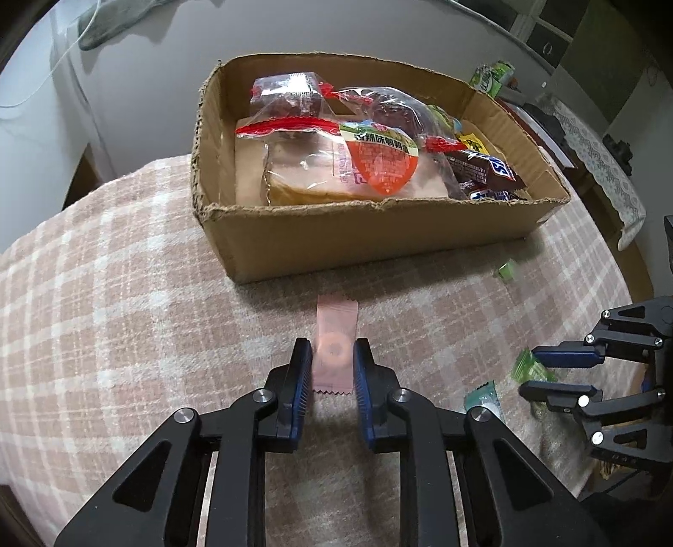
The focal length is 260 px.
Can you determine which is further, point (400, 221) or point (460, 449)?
point (400, 221)

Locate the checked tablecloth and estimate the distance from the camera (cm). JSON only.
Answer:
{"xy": [125, 302], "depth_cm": 11.4}

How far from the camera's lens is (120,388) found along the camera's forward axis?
9.3 centimetres

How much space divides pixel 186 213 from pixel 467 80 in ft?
3.00

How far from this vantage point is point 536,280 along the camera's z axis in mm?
175

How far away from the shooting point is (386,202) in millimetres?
90

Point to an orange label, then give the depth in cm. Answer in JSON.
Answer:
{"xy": [381, 160], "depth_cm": 10.5}

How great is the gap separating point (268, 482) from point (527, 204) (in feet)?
0.65

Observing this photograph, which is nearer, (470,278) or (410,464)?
(410,464)

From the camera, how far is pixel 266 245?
99 millimetres

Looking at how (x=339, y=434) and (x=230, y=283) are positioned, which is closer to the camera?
(x=339, y=434)

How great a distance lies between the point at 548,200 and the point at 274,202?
0.16m

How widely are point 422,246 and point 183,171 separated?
0.575 feet

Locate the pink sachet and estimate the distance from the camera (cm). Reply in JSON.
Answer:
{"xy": [335, 350], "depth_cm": 12.6}

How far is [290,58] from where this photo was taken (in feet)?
0.50

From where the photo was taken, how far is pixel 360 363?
0.10m

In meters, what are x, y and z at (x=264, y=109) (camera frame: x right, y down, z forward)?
(-0.033, -0.077, 0.101)

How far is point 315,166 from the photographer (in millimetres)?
123

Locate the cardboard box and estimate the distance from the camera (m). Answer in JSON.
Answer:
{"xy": [363, 239], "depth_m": 0.115}

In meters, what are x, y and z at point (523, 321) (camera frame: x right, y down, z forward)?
(0.139, 0.034, 0.155)

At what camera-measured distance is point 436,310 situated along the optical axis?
5.75 inches
